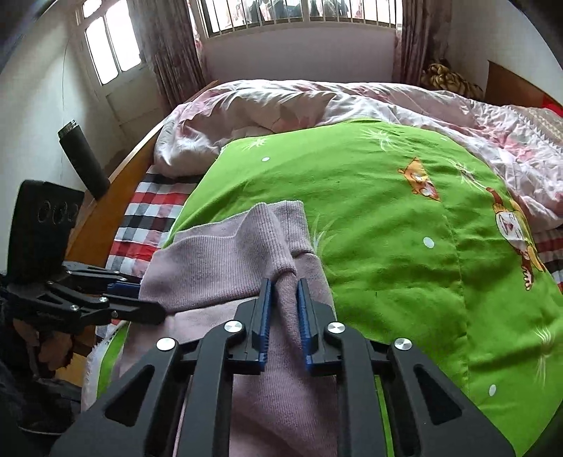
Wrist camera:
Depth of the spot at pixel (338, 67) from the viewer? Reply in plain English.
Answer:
It's about 129.0 cm away.
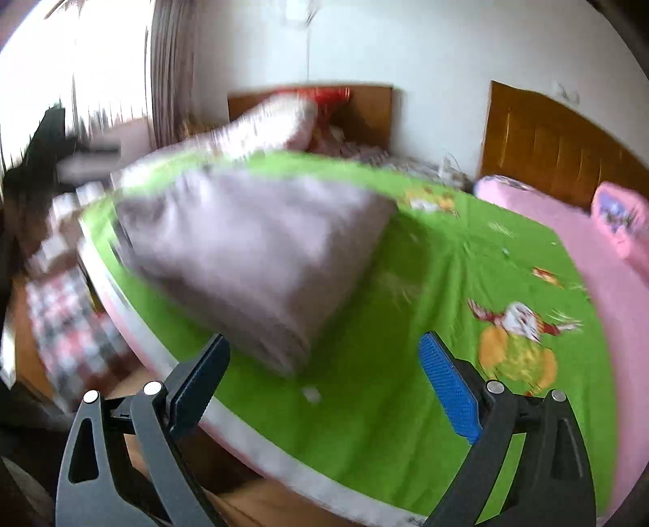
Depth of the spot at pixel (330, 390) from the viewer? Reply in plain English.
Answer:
It's about 15.3 cm away.
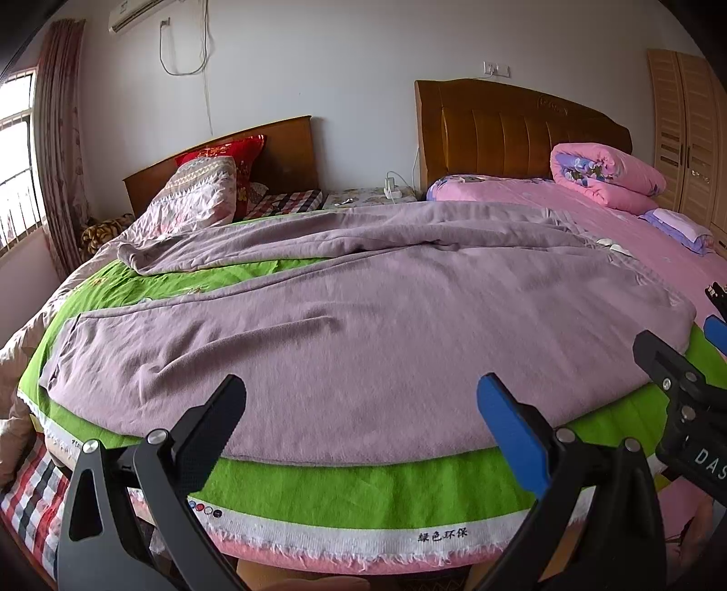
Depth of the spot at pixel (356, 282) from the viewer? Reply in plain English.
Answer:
It's about 27.1 cm away.
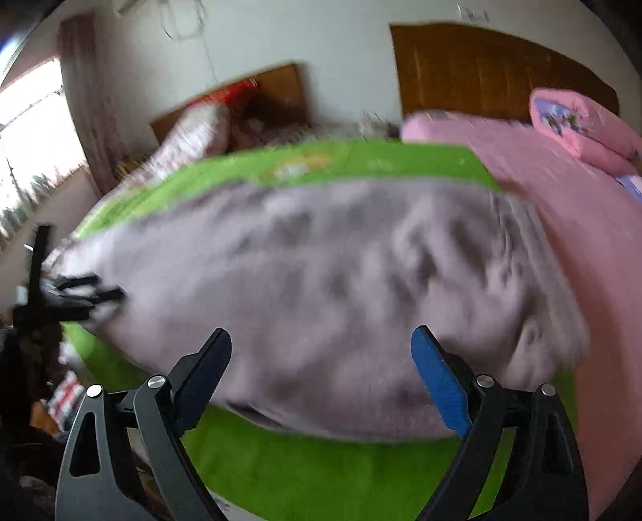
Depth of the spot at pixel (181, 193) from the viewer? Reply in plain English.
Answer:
It's about 46.6 cm away.
